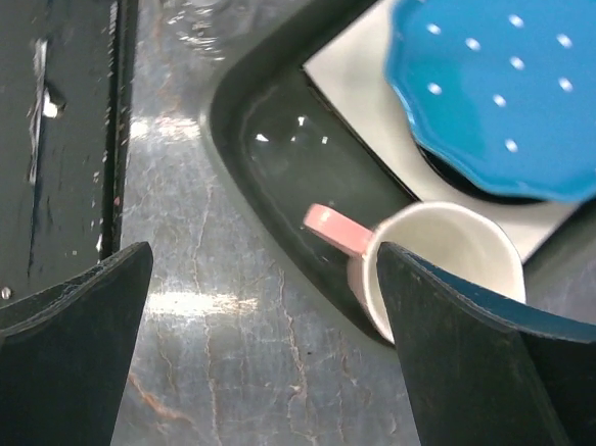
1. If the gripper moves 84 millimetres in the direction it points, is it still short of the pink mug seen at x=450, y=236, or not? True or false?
False
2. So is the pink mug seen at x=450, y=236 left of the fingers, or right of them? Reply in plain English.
Should be right.
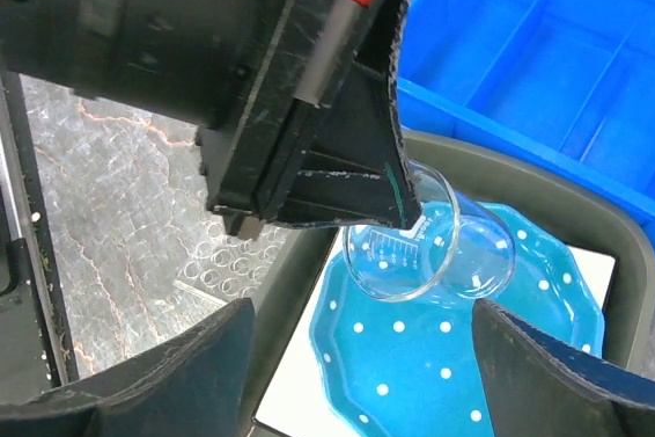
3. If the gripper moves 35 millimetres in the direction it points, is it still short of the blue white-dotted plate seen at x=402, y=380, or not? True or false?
True
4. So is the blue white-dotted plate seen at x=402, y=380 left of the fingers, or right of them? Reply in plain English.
Should be right.
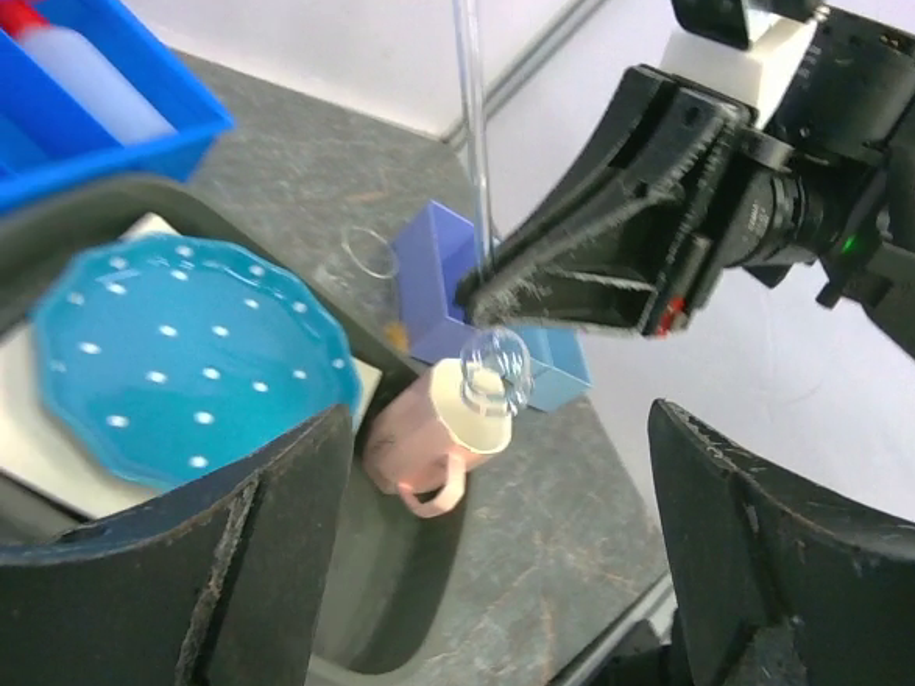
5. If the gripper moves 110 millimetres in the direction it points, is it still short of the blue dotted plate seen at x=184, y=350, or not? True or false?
True
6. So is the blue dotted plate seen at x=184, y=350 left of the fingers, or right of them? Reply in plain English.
Should be left.
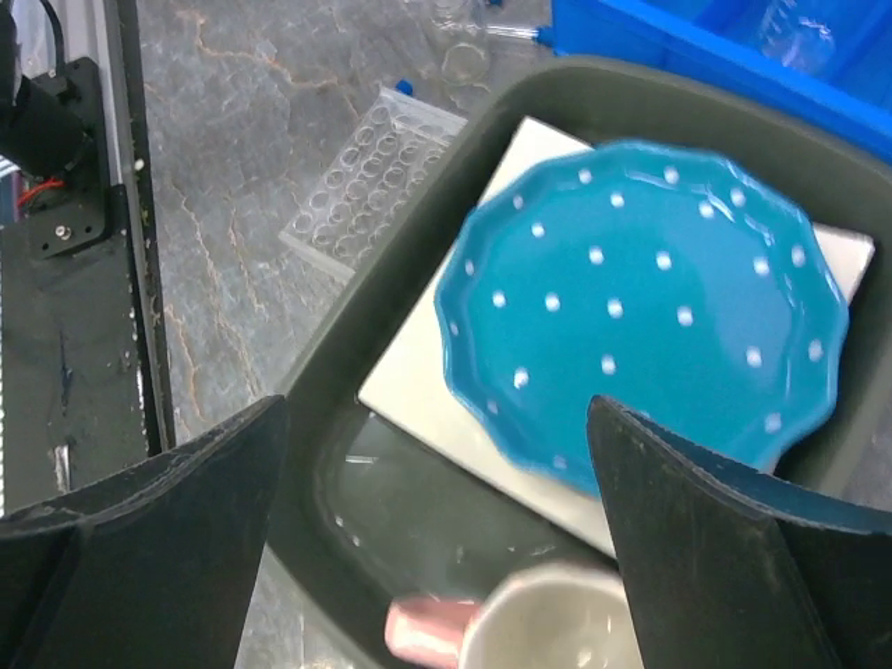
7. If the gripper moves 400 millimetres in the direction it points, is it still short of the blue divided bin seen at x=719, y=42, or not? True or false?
False
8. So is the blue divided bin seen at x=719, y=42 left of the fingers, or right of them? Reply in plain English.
Should be right.
